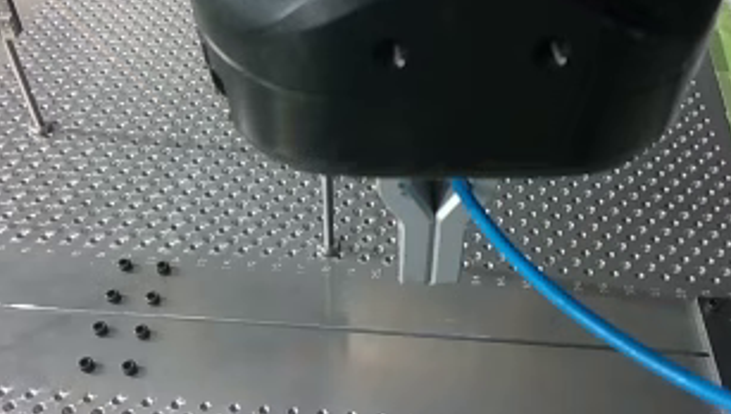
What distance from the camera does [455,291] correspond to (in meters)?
0.563

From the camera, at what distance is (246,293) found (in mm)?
559

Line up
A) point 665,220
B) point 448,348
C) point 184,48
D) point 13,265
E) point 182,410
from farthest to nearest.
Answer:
1. point 184,48
2. point 665,220
3. point 13,265
4. point 448,348
5. point 182,410

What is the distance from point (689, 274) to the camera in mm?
576

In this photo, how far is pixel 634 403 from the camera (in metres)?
0.499

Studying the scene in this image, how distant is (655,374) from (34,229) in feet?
1.633

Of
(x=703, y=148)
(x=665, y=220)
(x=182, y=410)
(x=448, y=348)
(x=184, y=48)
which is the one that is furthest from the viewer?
(x=184, y=48)

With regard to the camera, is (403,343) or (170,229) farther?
(170,229)

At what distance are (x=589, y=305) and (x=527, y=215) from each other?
101 mm

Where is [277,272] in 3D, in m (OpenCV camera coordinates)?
(-0.070, 0.052, 0.575)

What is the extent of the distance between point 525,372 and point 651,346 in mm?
99

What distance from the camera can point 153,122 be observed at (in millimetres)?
695

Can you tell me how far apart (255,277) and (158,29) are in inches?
14.35

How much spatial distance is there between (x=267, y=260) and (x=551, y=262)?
229mm

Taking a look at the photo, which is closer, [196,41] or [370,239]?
[370,239]

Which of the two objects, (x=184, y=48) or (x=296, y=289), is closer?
(x=296, y=289)

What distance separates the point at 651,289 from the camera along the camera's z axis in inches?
22.33

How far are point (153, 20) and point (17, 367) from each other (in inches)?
17.31

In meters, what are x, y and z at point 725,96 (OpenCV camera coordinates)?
(0.363, -0.112, 0.732)

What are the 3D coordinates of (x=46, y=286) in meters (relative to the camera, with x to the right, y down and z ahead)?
(-0.245, 0.061, 0.560)

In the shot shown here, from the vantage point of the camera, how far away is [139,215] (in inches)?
24.13

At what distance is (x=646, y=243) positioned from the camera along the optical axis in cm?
59.8

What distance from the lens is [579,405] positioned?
497 millimetres
